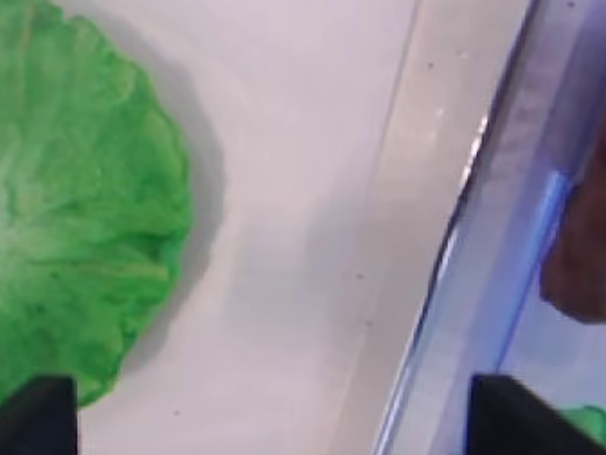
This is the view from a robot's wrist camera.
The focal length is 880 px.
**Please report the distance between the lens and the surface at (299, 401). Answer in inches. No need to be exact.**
10 inches

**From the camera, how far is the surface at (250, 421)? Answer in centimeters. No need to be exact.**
26 centimeters

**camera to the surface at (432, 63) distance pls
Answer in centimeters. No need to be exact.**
23 centimeters

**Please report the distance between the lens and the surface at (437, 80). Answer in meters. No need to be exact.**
0.23 meters

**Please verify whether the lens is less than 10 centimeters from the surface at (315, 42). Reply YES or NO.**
NO

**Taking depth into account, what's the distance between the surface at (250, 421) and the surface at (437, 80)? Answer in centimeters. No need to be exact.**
11 centimeters

